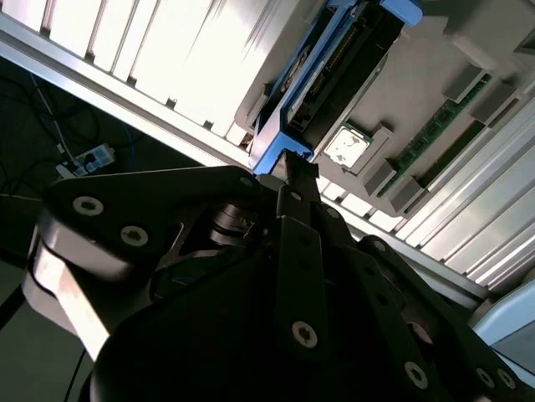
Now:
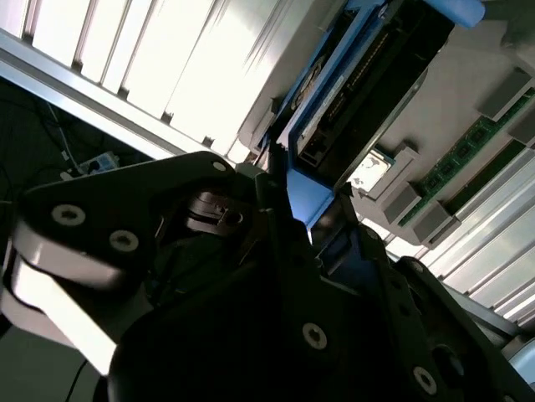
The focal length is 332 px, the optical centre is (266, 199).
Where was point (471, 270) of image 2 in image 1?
[445, 239]
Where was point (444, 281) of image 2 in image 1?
[421, 250]
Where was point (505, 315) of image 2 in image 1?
[476, 280]
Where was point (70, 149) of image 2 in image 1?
[66, 142]
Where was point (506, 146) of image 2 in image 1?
[469, 126]
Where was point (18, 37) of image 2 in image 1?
[37, 30]
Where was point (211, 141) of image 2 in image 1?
[211, 124]
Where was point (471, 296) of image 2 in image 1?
[446, 263]
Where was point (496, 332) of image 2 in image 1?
[469, 296]
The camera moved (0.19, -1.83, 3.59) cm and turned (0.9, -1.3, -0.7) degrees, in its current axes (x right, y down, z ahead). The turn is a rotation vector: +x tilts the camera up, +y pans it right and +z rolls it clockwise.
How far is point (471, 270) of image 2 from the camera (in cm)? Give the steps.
Match in image 1: (445, 239)
Lens distortion: small
Corrected for the turn = (445, 239) rotated by (-0.9, 1.3, 0.7) degrees = (455, 247)
Disparity in y = 247 - 270 = -23 px
Pixels from centre = 247 - 199 = 48 px
Depth = (focal length × move down - pixels from centre × move ahead) / disparity = (332 × (-1.83) - 48 × 3.59) / (-23) = (-607.56 - 172.32) / (-23) = -779.88 / (-23) = 33.9 cm
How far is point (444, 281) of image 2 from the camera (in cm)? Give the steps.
Match in image 1: (421, 250)
Lens distortion: small
Corrected for the turn = (421, 250) rotated by (-0.9, 1.3, 0.7) degrees = (430, 258)
Disparity in y = 258 - 281 = -23 px
Pixels from centre = 258 - 199 = 59 px
Depth = (focal length × move down - pixels from centre × move ahead) / disparity = (332 × (-1.83) - 59 × 3.59) / (-23) = (-607.56 - 211.81) / (-23) = -819.37 / (-23) = 35.6 cm
